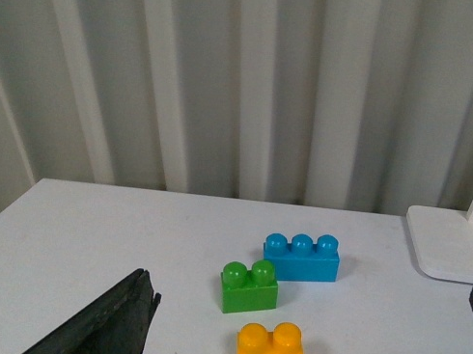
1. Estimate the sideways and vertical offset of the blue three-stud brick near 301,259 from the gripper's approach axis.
right by 2.9 cm / down by 22.6 cm
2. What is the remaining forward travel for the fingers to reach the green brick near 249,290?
25.4 cm
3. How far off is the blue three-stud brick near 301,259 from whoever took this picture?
48.2 cm
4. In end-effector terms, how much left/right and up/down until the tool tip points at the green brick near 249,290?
left by 3.4 cm / down by 22.8 cm
